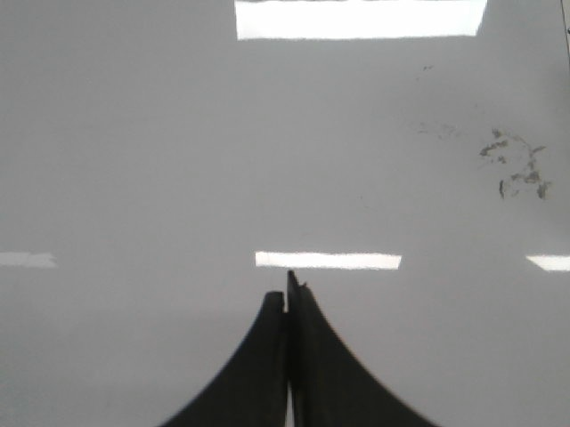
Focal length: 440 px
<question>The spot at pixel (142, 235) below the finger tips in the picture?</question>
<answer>No.</answer>
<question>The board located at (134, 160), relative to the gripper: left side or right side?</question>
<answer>Left.</answer>
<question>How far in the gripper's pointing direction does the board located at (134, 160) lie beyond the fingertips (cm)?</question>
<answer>25 cm.</answer>
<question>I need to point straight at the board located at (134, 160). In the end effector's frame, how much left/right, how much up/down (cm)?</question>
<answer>Left 13 cm / down 2 cm.</answer>
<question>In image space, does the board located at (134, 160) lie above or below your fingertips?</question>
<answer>Above.</answer>
